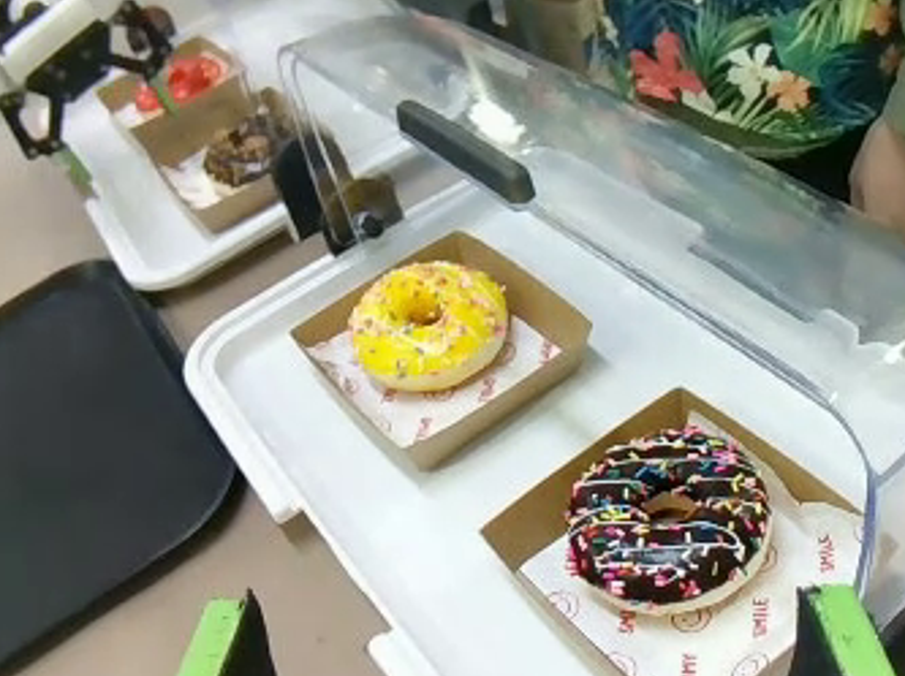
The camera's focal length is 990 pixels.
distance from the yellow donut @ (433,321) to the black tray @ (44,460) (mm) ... 282
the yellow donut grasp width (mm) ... 93
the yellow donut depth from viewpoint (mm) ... 582
